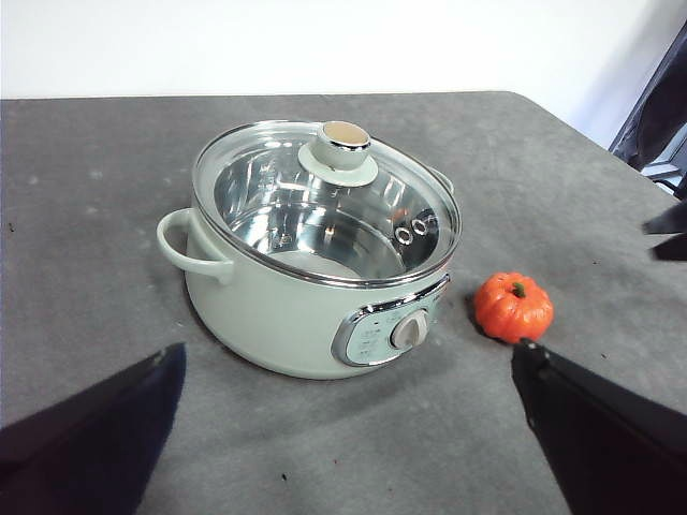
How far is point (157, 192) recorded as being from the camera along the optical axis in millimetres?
604

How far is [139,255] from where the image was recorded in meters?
0.52

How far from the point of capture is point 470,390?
477 mm

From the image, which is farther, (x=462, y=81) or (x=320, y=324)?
(x=462, y=81)

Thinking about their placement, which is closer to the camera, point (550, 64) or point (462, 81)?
point (462, 81)

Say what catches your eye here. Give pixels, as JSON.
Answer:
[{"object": "round clear glass lid", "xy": [325, 202]}]

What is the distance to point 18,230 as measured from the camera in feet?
1.67

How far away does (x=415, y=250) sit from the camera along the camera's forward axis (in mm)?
490

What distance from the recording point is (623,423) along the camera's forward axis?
8.8 cm

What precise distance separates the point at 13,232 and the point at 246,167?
0.840 ft

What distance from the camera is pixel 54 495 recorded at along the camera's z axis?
81 millimetres

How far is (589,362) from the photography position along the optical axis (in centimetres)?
54.4

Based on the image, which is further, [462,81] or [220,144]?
[462,81]

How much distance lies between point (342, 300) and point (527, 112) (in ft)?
3.05

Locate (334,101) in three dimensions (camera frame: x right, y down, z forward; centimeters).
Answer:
(-3.2, -29.9, 92.8)

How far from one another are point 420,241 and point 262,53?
1.749 feet

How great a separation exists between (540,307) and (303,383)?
0.26m

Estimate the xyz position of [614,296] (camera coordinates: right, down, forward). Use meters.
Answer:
(0.347, 0.051, 0.646)
